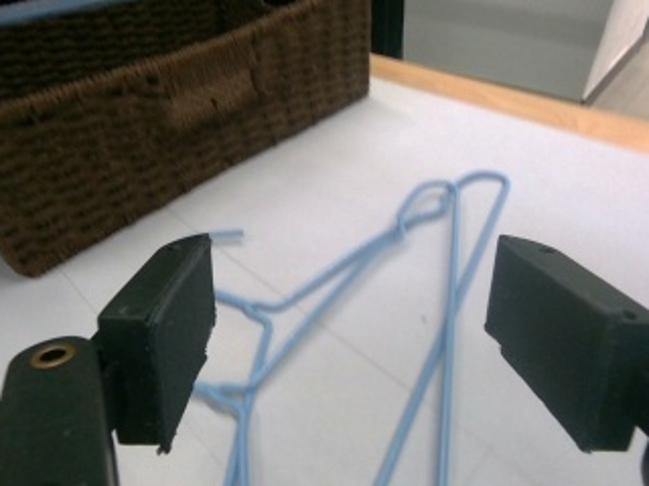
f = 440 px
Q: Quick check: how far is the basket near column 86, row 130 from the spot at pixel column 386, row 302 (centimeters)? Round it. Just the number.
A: 23
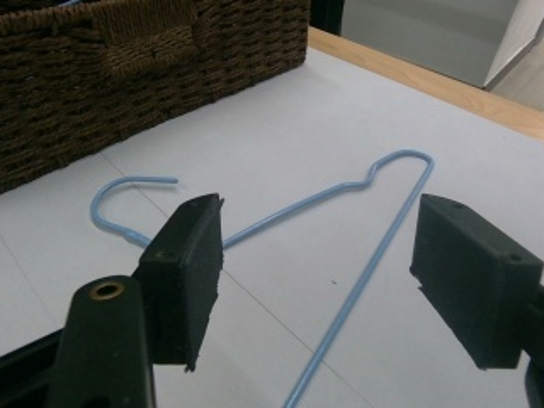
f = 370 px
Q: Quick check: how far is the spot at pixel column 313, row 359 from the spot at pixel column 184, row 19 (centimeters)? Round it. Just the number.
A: 28
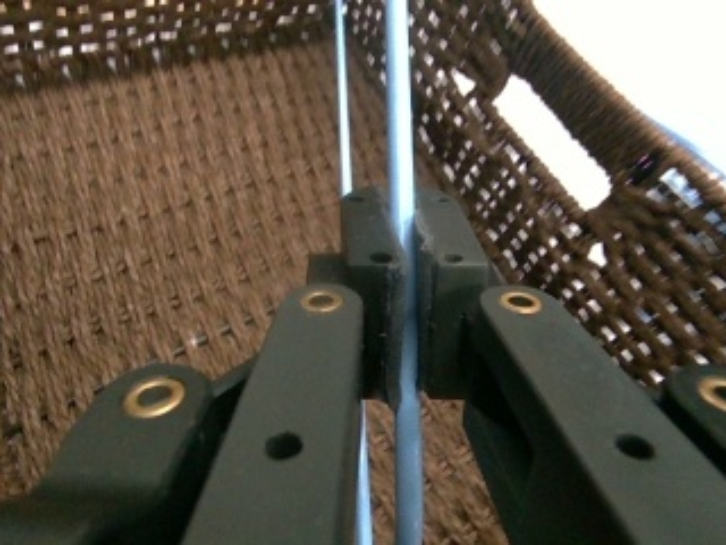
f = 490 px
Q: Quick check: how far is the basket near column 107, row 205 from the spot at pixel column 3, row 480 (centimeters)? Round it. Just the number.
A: 13
